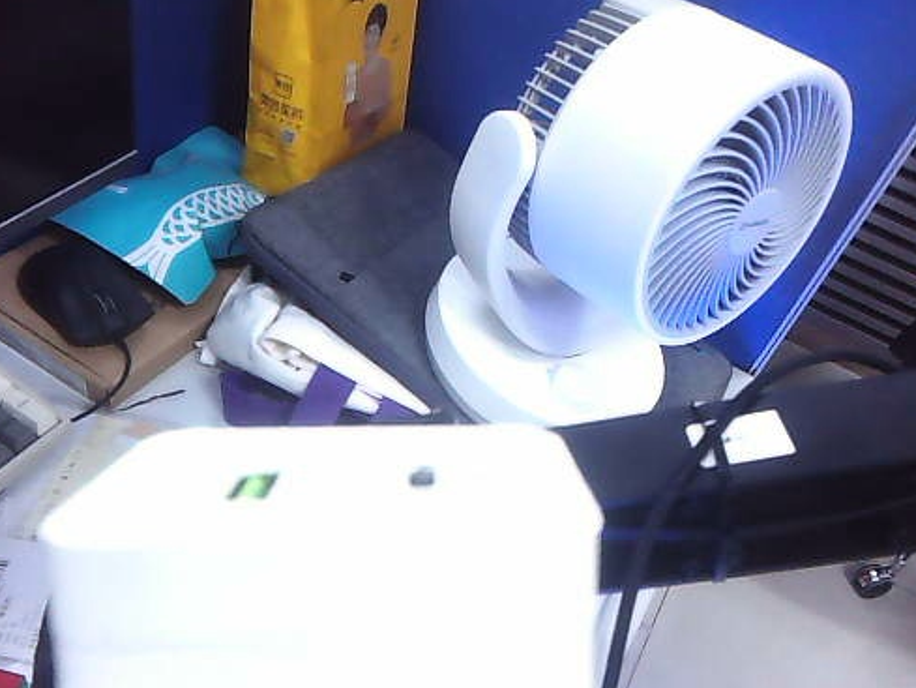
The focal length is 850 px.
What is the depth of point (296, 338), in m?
0.671
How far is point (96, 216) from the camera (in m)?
0.726
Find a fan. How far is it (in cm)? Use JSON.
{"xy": [658, 177], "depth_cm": 47.7}
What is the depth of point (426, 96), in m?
0.888
